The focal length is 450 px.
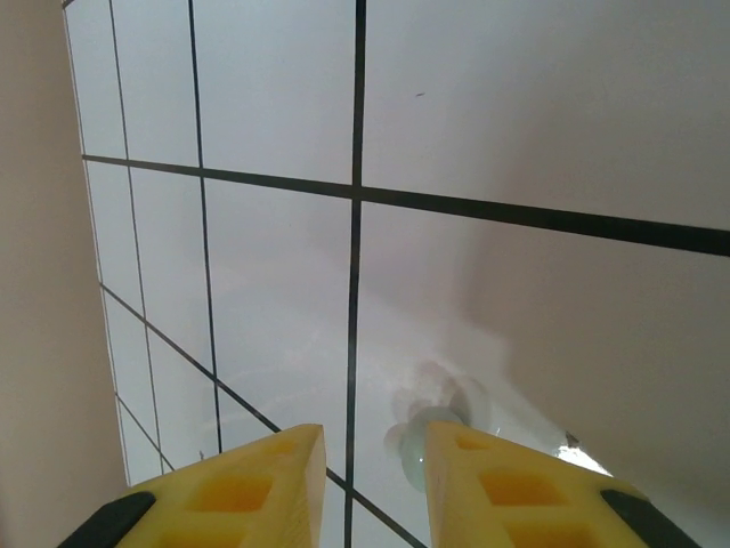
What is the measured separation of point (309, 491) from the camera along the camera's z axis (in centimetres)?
7.4

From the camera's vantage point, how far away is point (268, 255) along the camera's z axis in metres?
0.166

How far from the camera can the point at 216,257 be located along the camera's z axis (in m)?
0.198

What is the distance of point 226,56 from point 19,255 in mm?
331

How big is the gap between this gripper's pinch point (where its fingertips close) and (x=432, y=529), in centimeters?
1.9

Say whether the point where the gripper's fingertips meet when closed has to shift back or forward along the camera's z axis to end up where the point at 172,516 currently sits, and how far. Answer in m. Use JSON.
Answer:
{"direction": "back", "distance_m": 0.035}

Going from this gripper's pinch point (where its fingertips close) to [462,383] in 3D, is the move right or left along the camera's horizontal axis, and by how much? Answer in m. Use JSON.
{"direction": "right", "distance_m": 0.022}

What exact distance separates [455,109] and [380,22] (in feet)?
0.105

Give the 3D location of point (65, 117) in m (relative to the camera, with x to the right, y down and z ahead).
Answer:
(-0.252, -0.136, 0.376)

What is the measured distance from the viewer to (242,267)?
182mm

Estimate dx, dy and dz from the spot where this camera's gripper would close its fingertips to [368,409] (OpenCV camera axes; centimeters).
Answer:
(-0.1, 0.6, 4.5)

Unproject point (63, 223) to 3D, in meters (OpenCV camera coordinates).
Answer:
(-0.262, -0.048, 0.389)

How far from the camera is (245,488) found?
71 mm

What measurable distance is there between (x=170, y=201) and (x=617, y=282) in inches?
8.22

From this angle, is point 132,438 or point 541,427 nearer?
point 541,427

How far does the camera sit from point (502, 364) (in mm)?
101

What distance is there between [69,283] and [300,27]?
375mm

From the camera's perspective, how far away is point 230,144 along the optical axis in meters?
0.172

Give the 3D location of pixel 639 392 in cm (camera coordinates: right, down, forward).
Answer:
(5.0, 2.0, 8.1)

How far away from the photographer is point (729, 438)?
0.072 meters

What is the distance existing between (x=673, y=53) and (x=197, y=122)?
172mm

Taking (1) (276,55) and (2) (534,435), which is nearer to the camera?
(2) (534,435)

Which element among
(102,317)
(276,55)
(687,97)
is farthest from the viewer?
(102,317)

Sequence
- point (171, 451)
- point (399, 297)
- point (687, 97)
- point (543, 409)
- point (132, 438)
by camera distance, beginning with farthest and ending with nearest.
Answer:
point (132, 438) > point (171, 451) > point (399, 297) > point (543, 409) > point (687, 97)

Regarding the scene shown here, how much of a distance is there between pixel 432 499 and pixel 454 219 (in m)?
0.059

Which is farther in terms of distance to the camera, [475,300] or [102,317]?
[102,317]

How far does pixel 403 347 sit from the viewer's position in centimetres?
12.3
